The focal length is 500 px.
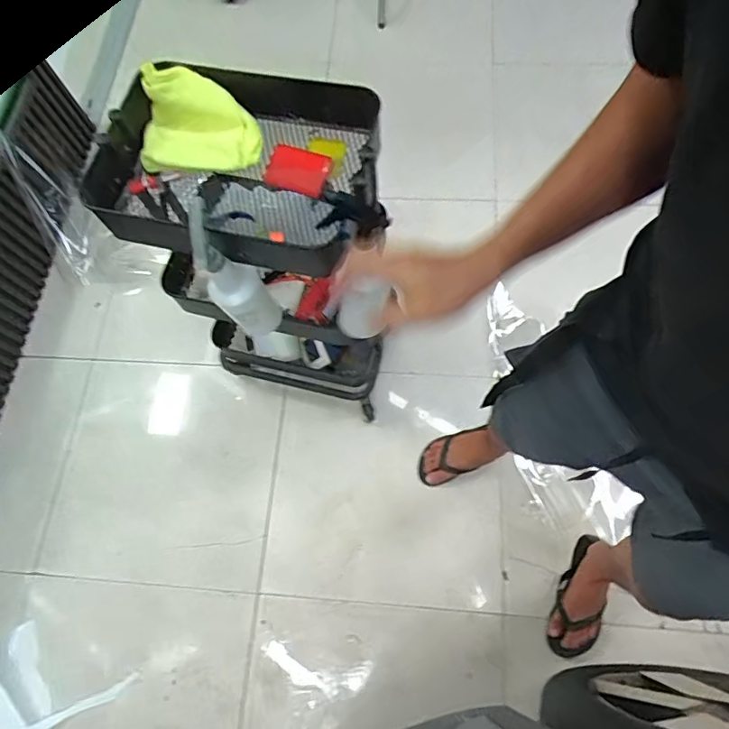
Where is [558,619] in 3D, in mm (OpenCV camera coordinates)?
(456, 601, 1188)

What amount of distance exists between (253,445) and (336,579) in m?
0.425

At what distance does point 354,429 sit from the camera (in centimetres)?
136.3

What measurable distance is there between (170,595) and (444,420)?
84.2cm

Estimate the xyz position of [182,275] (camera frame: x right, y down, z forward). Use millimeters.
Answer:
(-393, -192, 1089)

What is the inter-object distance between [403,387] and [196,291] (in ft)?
2.073

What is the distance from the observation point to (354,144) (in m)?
0.840

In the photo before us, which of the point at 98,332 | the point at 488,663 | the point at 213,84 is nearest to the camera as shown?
the point at 213,84

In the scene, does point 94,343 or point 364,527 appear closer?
point 364,527

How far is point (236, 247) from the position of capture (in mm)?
714

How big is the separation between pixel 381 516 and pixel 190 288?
0.712 metres

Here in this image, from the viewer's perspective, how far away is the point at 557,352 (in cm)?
55.4

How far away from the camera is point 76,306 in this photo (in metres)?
1.545

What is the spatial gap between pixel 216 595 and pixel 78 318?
3.043 ft

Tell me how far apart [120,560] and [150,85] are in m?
1.114

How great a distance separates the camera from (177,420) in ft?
4.731

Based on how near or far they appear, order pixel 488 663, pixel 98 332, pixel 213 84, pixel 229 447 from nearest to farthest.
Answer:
1. pixel 213 84
2. pixel 488 663
3. pixel 229 447
4. pixel 98 332

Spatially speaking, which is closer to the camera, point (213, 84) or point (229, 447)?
point (213, 84)

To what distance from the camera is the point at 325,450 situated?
1.308 metres

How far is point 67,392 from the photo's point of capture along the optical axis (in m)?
1.494

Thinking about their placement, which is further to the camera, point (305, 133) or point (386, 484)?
point (386, 484)

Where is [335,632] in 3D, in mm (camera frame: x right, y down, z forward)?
(-71, 652, 1223)

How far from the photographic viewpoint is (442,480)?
1.308m
